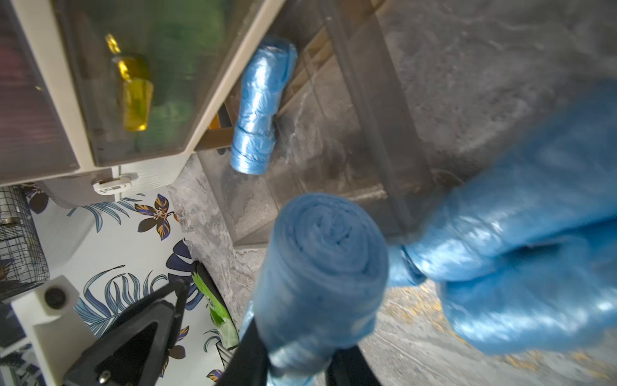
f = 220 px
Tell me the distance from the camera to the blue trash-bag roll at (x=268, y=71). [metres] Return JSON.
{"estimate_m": 0.167}
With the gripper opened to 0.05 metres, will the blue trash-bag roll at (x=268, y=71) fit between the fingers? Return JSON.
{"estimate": true}
